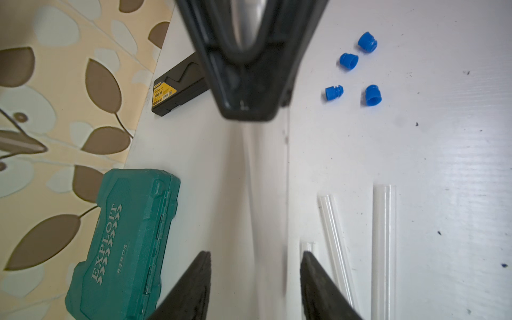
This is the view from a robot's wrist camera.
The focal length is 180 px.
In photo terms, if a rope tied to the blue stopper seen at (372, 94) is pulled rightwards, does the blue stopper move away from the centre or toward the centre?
away from the centre
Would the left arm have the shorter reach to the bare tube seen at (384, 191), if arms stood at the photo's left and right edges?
no
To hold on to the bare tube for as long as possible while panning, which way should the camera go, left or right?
right
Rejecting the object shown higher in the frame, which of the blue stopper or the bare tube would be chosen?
the bare tube
